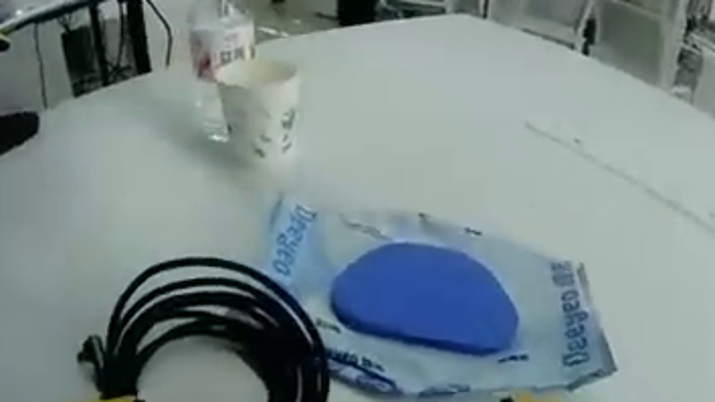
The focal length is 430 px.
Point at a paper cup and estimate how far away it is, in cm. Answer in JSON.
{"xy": [259, 89], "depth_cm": 31.6}
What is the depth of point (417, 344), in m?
0.226
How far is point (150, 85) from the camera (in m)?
0.531
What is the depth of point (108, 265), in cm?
26.9
